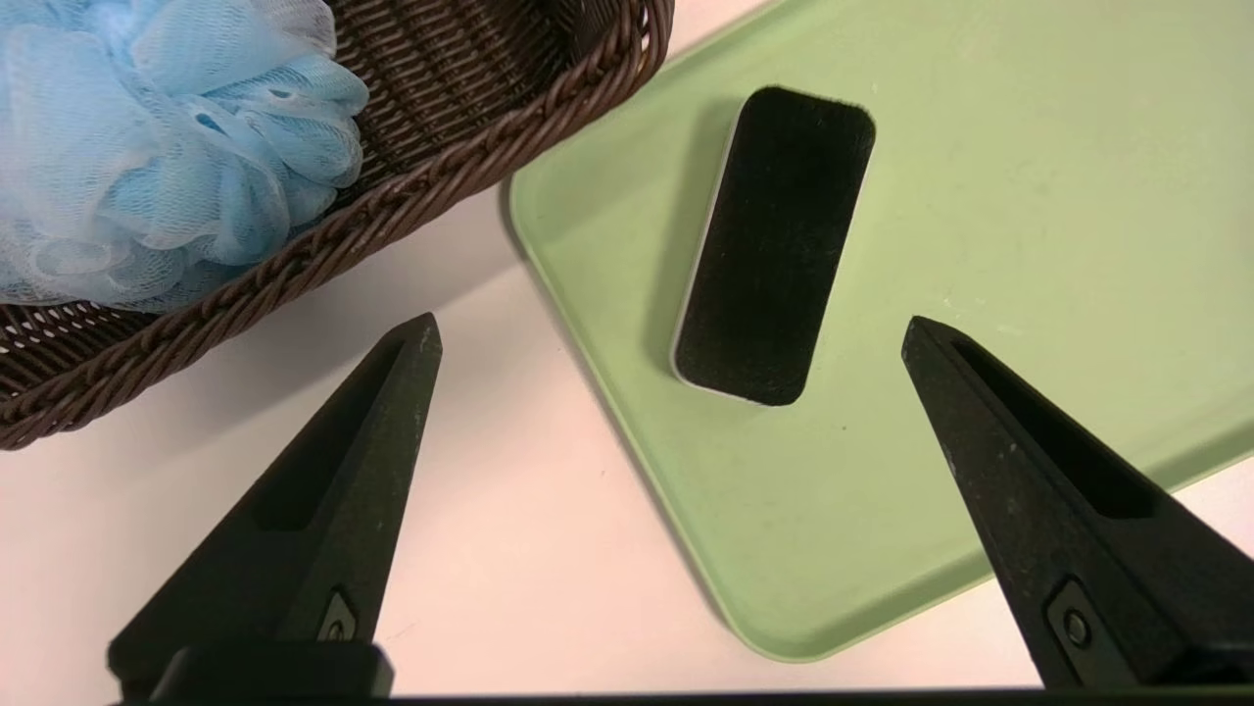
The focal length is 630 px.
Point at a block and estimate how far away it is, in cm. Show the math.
Pixel: (773, 246)
Endpoints: (729, 396), (814, 96)
Size in the image = √((814 − 729)² + (396 − 96)²) = 312 px
Physical size ≈ 12.6 cm
Distance = focal length × physical size ÷ size in the image = 630 × 12.6 ÷ 312 = 25.4 cm
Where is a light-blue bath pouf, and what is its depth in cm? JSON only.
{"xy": [147, 147], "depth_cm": 19.3}
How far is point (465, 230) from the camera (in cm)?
30.1
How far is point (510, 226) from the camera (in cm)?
29.9
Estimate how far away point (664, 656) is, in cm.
30.2
